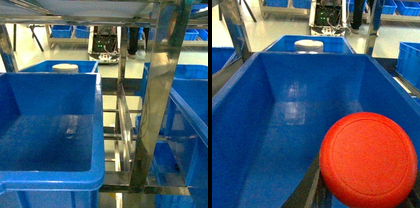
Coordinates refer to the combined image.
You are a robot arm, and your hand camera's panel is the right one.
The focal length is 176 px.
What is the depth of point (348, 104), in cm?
61.9
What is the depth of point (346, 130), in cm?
7.0
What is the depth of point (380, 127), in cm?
7.0
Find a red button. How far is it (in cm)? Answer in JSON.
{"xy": [368, 158], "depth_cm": 6.5}
